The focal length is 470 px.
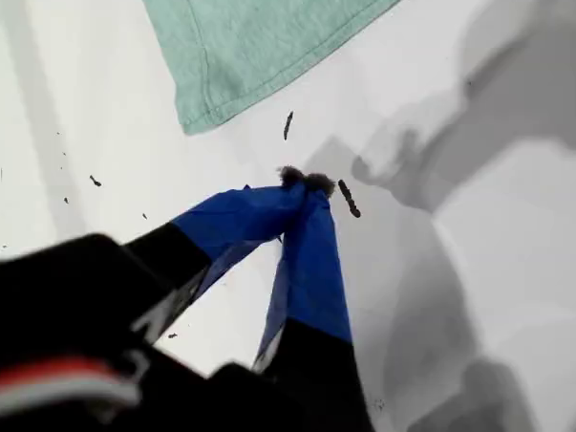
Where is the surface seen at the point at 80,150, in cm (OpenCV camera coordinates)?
(-12.0, -3.8, 27.5)

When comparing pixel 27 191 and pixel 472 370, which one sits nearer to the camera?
pixel 472 370

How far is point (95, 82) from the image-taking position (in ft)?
0.846

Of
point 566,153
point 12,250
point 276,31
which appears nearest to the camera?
point 566,153

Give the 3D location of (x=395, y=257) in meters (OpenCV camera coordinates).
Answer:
(0.039, 0.015, 0.170)

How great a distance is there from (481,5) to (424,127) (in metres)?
0.039

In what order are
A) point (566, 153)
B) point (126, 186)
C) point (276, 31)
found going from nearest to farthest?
point (566, 153) → point (276, 31) → point (126, 186)

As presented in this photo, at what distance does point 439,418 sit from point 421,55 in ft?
0.414

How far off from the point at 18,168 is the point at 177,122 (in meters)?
0.161

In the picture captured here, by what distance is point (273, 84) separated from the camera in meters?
0.190

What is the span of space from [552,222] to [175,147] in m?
0.164

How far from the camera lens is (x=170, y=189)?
23.5 cm

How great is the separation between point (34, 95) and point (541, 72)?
11.14 inches

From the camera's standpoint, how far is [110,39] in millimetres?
245

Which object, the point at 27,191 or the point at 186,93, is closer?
the point at 186,93

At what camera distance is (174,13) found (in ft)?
0.707

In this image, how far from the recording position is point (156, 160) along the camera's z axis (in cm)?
23.8

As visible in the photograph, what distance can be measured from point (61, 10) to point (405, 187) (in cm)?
22.3

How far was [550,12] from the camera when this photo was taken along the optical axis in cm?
13.0

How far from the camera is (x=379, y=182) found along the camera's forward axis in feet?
0.554

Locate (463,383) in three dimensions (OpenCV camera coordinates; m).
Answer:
(0.061, 0.058, 0.162)

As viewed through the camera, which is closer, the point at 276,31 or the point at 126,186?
the point at 276,31

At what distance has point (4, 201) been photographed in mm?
338
